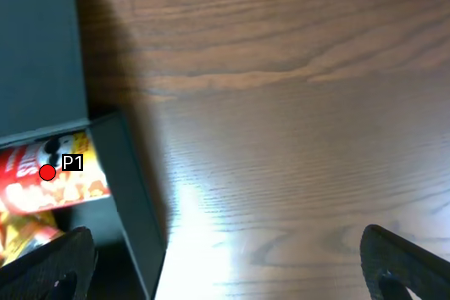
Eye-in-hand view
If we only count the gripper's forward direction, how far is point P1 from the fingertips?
13.2 cm
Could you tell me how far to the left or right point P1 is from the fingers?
15.2 cm left
